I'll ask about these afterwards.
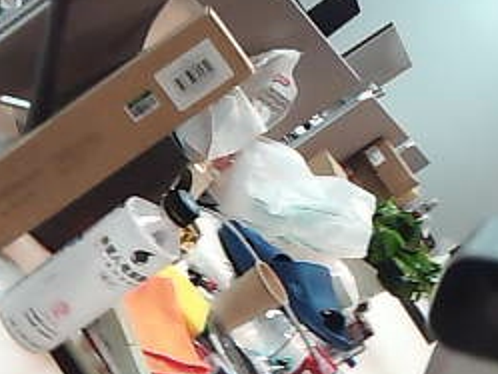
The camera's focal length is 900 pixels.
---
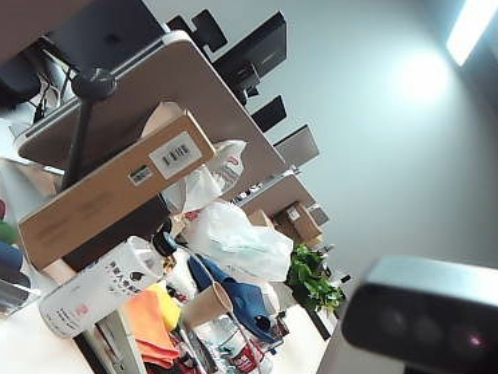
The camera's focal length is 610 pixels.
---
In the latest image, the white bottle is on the left.
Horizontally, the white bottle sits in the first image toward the left.
